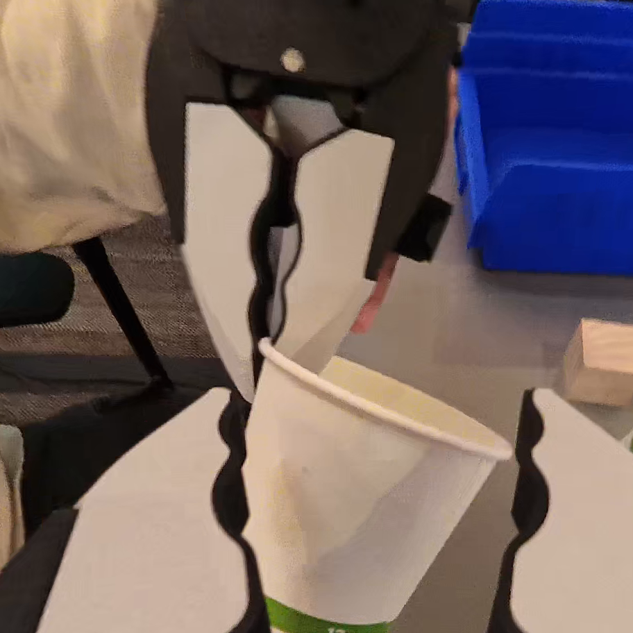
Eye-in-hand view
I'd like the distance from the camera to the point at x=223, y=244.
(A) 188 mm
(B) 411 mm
A
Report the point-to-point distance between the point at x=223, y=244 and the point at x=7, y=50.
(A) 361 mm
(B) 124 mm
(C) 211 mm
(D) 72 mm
C
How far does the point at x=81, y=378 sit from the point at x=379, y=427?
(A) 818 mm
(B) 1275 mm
B
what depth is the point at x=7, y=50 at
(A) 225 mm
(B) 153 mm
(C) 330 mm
C
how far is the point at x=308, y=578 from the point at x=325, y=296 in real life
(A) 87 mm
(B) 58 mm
A
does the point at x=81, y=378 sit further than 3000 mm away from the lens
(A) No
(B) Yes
A
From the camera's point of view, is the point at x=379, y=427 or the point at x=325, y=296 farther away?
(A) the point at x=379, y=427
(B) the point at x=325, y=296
B
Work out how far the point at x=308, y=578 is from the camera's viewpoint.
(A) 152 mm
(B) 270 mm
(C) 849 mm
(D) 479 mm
A
